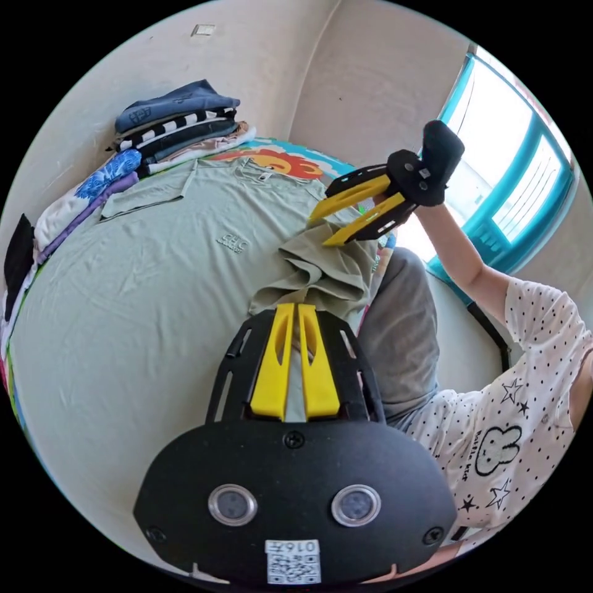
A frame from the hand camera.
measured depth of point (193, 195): 33 cm
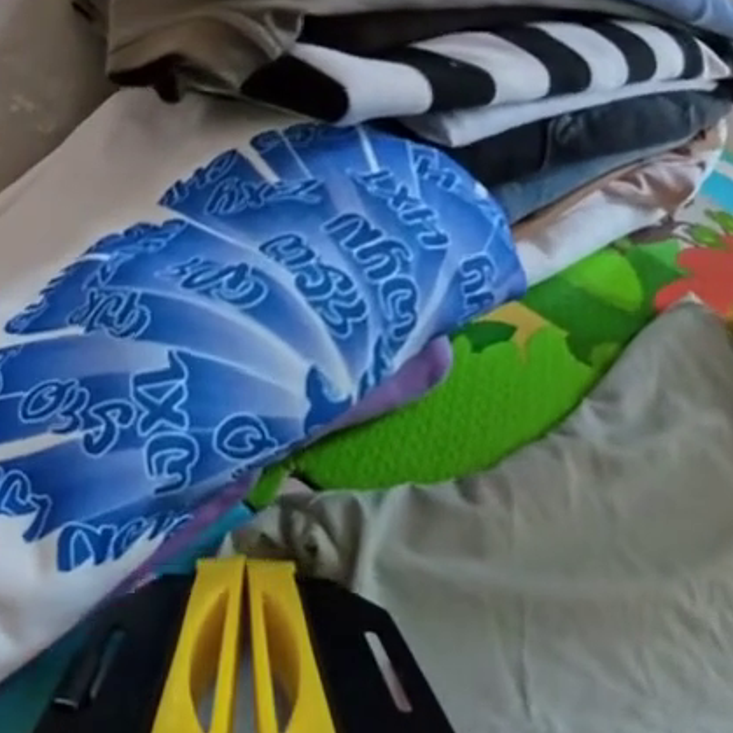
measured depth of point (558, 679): 18 cm
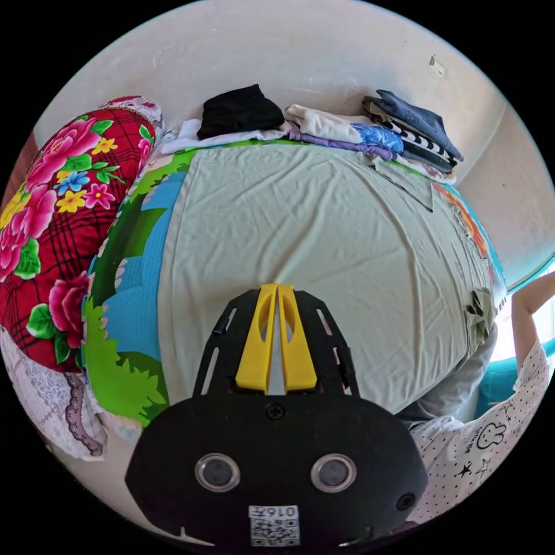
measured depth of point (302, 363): 7 cm
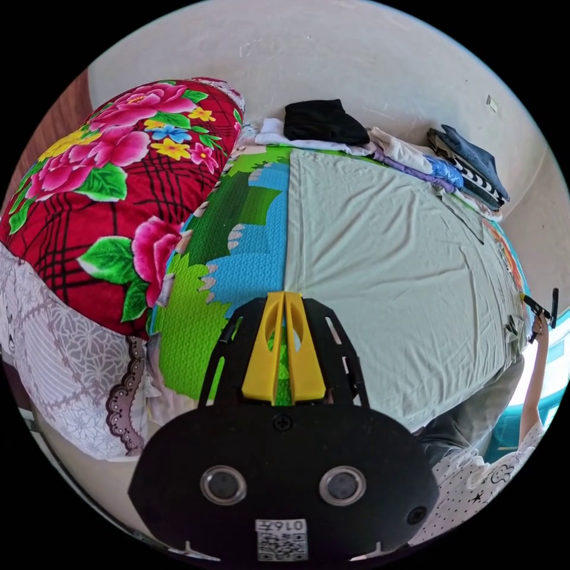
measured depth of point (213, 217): 27 cm
